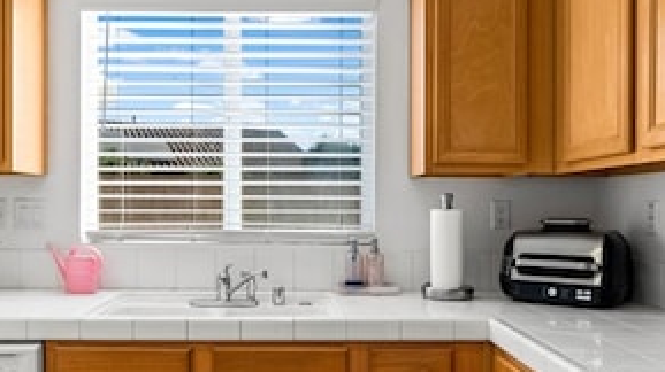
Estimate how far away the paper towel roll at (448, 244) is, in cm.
269.5
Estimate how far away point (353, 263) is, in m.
2.961
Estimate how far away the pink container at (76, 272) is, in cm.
287.9
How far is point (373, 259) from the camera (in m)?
2.951
